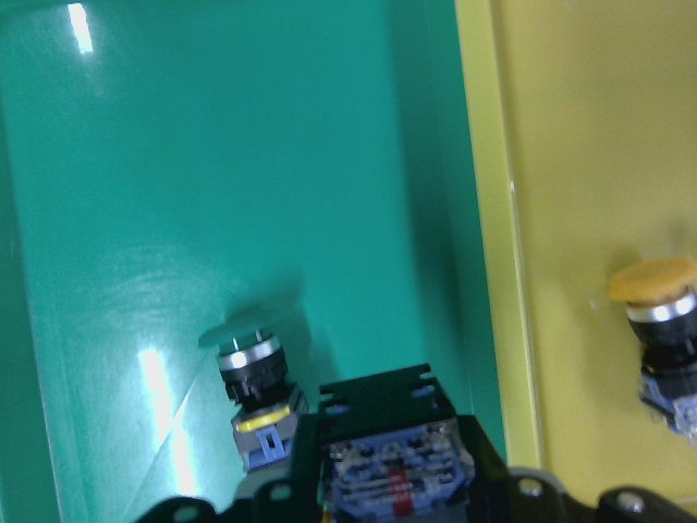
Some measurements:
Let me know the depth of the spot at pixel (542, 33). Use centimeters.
23.8
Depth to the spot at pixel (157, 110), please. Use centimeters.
24.1
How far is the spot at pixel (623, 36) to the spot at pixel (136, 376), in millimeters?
284
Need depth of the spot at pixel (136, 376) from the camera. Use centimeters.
24.7
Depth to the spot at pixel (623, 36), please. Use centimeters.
23.8
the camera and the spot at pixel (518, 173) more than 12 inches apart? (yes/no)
No.
